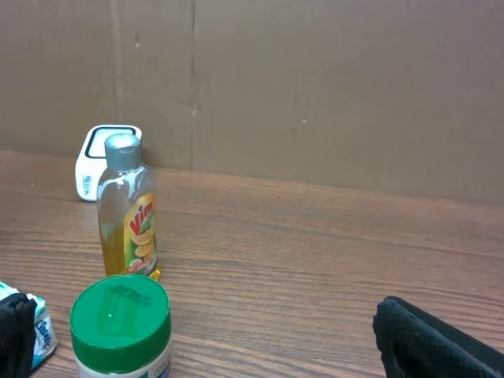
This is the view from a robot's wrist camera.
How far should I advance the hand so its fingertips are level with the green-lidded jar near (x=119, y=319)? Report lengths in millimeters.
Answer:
In the gripper's forward direction, the gap from the tips to the green-lidded jar near (x=119, y=319) measures 90 mm.
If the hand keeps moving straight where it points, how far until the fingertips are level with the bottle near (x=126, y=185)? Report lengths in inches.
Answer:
Depth-wise, along the approach, the bottle near (x=126, y=185) lies in front of the fingers by 7.9 in.
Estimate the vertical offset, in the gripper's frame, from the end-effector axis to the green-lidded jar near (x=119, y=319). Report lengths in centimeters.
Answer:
The up/down offset of the green-lidded jar near (x=119, y=319) from the tool axis, in the gripper frame, is 9.6 cm down.
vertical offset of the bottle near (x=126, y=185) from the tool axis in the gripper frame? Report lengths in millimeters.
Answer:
For the arm to point straight at the bottle near (x=126, y=185), its up/down shift in the gripper's own frame is 52 mm down.
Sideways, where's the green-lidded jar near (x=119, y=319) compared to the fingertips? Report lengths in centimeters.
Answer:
To be in line with the green-lidded jar near (x=119, y=319), the fingertips should slide 6.1 cm left.
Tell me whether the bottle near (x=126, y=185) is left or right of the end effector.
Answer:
To bring the tool in line with the bottle near (x=126, y=185), nudge it left.
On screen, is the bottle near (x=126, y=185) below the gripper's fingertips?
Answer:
No.
